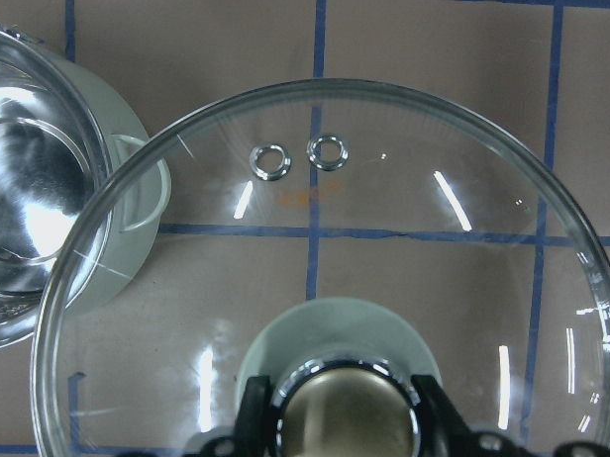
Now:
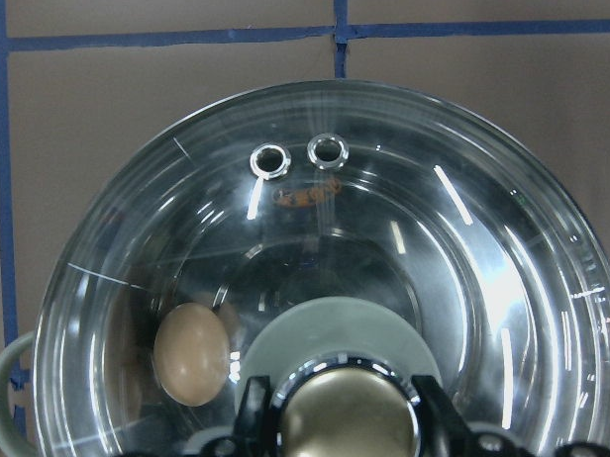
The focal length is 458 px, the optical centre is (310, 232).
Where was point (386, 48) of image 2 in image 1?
out of view
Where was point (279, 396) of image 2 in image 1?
moved
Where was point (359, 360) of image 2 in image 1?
moved
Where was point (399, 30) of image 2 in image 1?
out of view
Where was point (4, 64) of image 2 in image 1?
out of view
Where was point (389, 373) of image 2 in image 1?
moved
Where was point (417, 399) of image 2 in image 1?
moved
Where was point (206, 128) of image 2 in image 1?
moved
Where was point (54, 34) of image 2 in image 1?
out of view
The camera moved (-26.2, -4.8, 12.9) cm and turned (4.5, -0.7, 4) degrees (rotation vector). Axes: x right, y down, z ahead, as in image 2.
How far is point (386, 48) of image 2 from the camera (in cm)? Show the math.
Same point in image 1: out of view, so can't triangulate
Depth by eye ~ 32.7 cm
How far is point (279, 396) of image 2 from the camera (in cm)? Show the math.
Same point in image 1: it moved, so can't triangulate
Depth by eye ~ 13.7 cm
